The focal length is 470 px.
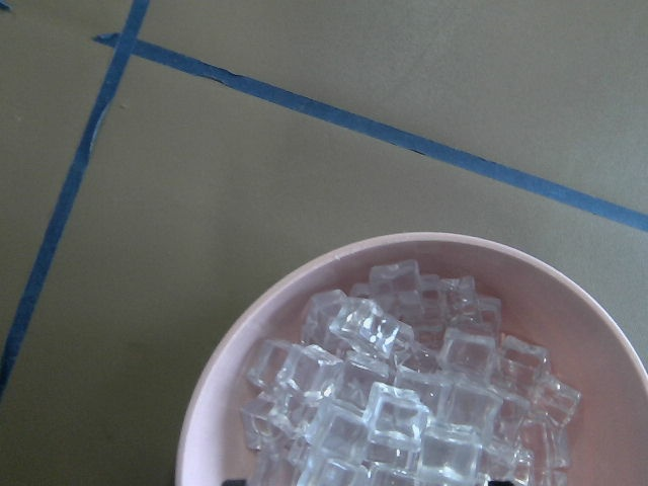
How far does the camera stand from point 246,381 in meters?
0.240

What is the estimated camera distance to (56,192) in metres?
0.283

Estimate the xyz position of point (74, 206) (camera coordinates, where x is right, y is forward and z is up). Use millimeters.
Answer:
(-152, 284, 22)

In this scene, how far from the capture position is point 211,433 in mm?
211

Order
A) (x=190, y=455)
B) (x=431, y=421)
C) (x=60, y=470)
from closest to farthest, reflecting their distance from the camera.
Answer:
(x=190, y=455) → (x=431, y=421) → (x=60, y=470)

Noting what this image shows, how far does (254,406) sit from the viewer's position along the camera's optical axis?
23.9cm

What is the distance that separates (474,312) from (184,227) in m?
0.174

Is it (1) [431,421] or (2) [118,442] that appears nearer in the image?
(1) [431,421]

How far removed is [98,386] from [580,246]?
0.307m

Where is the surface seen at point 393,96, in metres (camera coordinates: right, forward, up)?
(0.042, 0.290, 0.090)

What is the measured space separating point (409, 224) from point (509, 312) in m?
0.078

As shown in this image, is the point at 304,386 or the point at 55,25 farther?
the point at 55,25

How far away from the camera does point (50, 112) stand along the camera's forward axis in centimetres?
28.4

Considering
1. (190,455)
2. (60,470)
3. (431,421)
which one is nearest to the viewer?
(190,455)

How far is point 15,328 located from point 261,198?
0.548ft

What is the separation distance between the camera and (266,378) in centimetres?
23.7

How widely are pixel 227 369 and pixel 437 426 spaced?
0.104 meters

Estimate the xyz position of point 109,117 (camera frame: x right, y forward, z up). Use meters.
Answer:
(-0.131, 0.285, 0.075)

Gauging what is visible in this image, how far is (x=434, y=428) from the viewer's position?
22.3 cm

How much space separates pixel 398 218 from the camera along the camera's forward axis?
11.34 inches

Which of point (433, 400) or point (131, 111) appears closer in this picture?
point (433, 400)

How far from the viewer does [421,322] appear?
0.240 m

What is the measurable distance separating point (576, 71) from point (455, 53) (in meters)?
0.078
